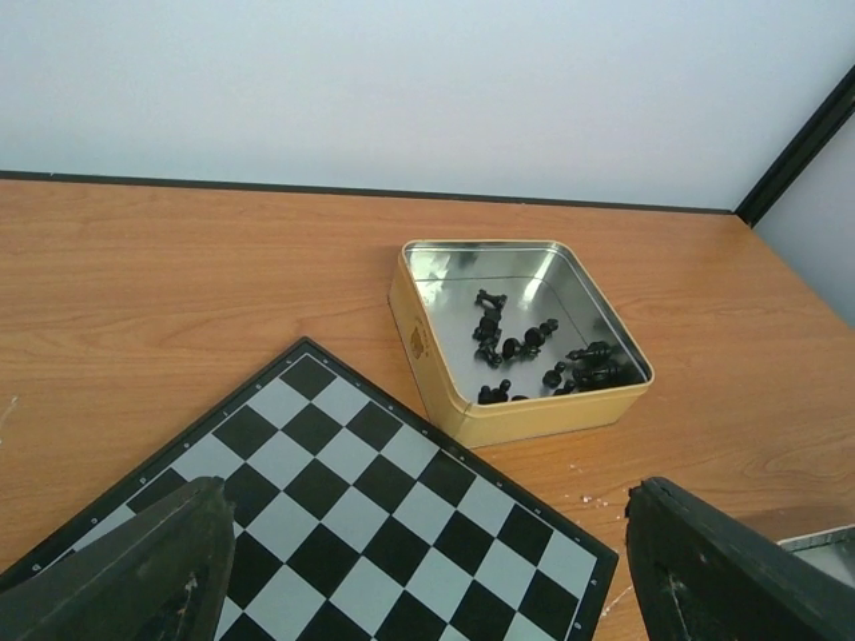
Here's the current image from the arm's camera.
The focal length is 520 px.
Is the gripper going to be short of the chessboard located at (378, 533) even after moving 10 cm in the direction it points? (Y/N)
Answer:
Y
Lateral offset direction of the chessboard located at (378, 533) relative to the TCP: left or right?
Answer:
left
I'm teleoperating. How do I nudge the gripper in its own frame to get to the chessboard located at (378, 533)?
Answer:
left: 3.1 cm; down: 18.6 cm; forward: 16.9 cm
